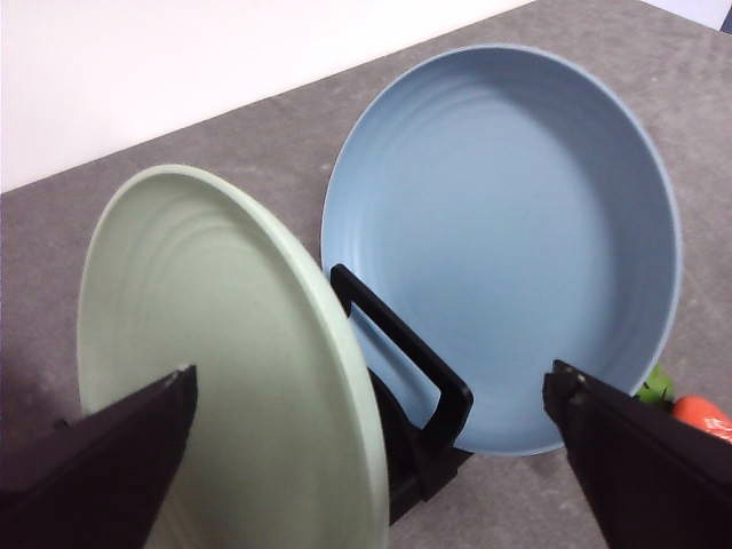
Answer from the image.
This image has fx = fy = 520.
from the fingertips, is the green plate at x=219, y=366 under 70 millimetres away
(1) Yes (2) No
2
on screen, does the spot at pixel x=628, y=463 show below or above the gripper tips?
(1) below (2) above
1
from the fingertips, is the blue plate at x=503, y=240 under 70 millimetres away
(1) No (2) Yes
1
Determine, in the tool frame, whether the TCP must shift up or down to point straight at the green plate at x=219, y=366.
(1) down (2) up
1
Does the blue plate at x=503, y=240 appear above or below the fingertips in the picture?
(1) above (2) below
1
